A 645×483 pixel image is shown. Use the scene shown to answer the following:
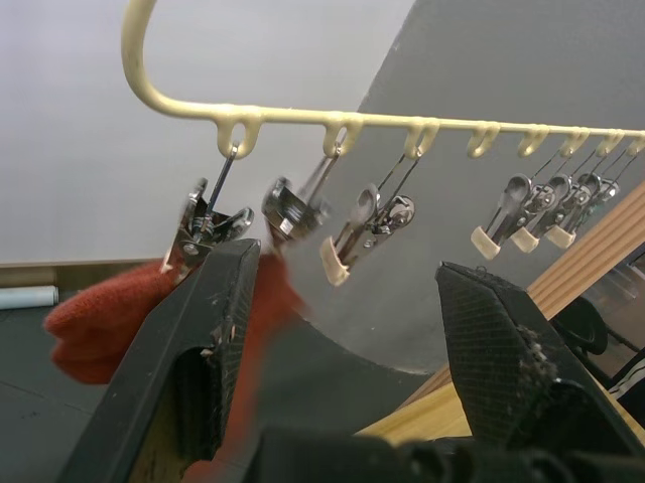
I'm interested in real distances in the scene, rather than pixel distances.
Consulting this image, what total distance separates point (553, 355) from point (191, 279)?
2.65 inches

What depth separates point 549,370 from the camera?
6.2 cm

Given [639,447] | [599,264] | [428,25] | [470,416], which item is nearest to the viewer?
[639,447]

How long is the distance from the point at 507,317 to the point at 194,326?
56mm

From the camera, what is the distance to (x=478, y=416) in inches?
3.03

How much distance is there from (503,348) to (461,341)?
0.63 inches

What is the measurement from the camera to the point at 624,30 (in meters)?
0.581

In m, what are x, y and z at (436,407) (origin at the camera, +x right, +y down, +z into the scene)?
(0.104, 0.152, 0.350)

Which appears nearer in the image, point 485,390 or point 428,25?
point 485,390

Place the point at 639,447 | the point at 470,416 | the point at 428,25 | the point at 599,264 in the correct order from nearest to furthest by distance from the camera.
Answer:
the point at 639,447
the point at 470,416
the point at 599,264
the point at 428,25

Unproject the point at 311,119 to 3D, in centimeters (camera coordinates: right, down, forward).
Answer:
(-0.3, -4.0, 13.6)

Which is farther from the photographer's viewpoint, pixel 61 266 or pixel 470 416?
pixel 61 266

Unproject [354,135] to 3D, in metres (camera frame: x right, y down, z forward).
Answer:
(0.012, -0.037, 0.145)

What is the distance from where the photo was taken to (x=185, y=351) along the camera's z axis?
61 millimetres

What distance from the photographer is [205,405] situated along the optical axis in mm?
65

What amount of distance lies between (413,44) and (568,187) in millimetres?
714

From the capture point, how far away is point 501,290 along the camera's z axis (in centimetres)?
8.1

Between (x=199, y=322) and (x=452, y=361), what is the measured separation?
0.059 m

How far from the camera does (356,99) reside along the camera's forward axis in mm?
984

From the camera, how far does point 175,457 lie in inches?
2.49

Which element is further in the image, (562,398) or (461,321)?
(461,321)

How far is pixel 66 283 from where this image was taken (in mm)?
890

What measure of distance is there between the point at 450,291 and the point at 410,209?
9.0cm
